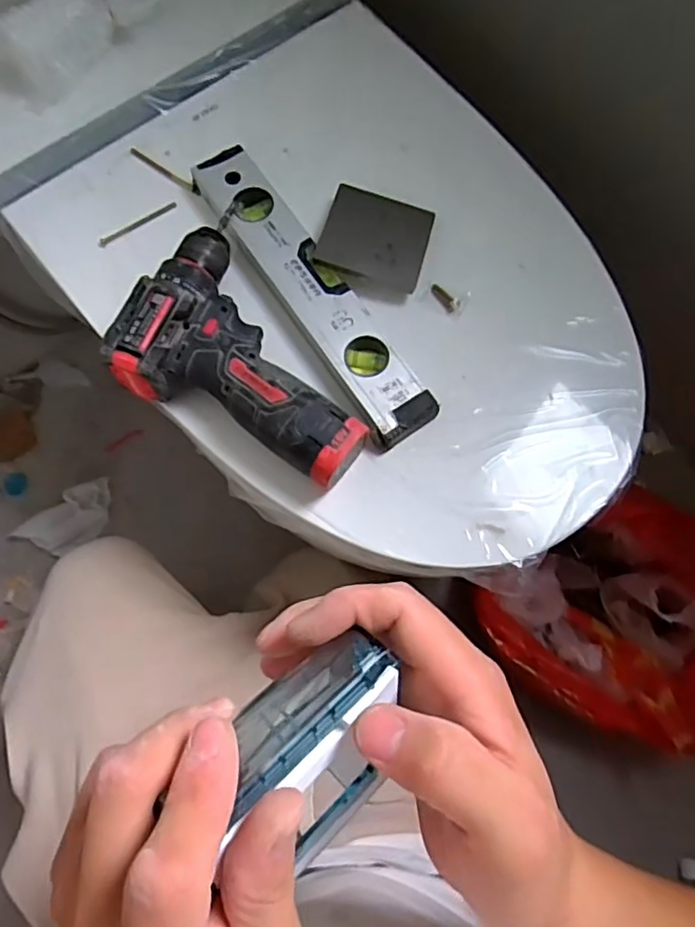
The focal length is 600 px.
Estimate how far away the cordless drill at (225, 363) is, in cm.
44.9
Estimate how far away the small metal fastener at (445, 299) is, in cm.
49.6
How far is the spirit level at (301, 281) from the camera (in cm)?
48.2
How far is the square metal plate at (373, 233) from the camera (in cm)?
49.2
